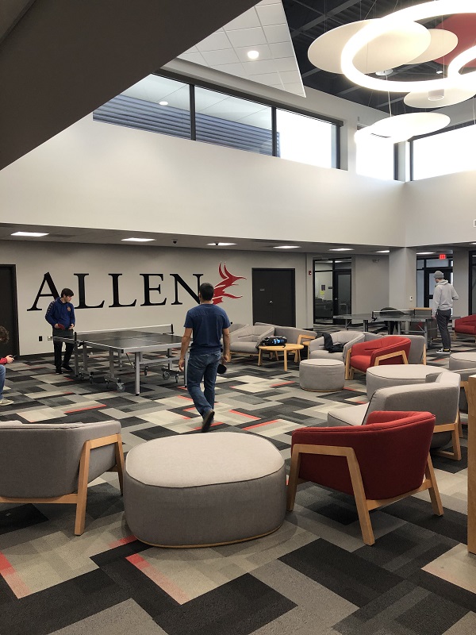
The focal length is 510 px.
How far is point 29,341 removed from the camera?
1188 centimetres

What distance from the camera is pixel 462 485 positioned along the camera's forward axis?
4.00 metres

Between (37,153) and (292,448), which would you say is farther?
(37,153)

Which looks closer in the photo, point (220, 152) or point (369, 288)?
point (220, 152)

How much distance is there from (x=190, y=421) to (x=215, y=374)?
76cm

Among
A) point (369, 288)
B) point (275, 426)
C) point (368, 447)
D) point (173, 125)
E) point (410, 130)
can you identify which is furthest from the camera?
point (369, 288)

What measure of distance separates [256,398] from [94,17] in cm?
558

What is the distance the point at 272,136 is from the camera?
11992mm

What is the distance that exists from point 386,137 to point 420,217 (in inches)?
244

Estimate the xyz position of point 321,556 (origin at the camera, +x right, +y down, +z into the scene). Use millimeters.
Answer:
(490, 1395, 2975)

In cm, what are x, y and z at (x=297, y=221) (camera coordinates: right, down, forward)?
(142, -230, 1222)

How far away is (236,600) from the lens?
2.55 meters

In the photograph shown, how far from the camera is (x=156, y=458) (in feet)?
11.0

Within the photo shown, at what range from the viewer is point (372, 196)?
14.2 meters

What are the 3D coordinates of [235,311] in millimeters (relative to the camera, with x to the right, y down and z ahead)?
(-85, -183, 15625)

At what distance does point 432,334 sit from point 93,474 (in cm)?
1145

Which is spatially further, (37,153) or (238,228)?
(238,228)

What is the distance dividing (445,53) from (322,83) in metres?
6.79

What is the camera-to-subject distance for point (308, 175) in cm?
1248

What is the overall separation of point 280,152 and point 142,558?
422 inches

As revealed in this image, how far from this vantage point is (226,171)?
10820 mm

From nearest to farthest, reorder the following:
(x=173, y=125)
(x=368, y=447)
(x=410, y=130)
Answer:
1. (x=368, y=447)
2. (x=410, y=130)
3. (x=173, y=125)

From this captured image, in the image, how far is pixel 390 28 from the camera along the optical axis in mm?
5523
